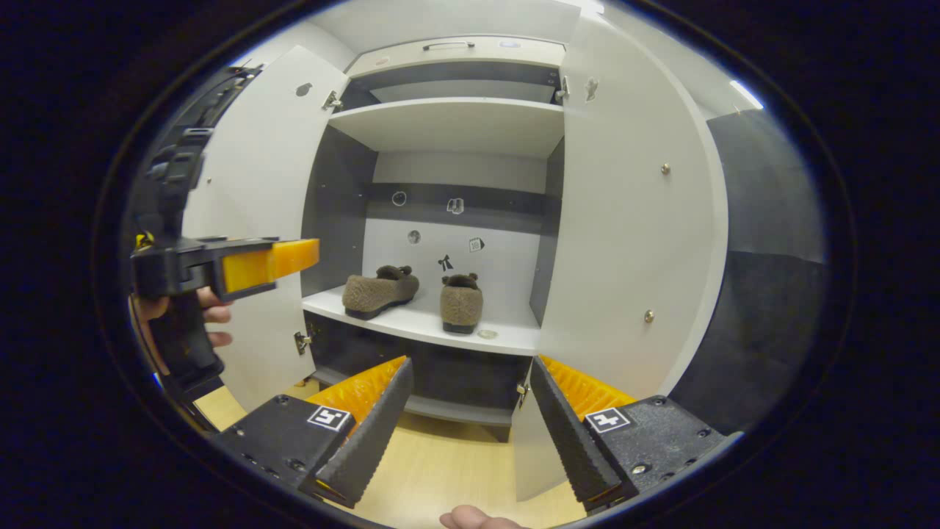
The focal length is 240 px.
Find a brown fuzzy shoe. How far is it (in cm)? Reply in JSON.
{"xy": [461, 294], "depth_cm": 39.3}
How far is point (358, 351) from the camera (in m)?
0.567
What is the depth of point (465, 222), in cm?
63.2
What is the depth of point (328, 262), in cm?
50.6
